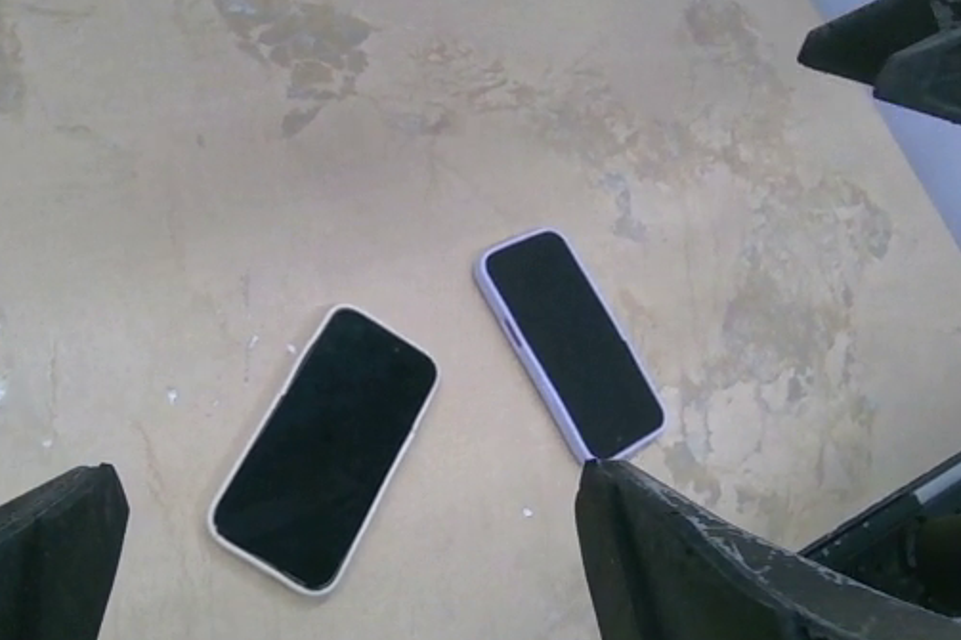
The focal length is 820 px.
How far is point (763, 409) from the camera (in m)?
0.570
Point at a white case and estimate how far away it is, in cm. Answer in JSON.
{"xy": [482, 274], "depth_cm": 50.9}
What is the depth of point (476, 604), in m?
0.444
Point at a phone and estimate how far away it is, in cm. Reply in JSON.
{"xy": [297, 503], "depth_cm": 41.8}
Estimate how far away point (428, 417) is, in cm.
47.3
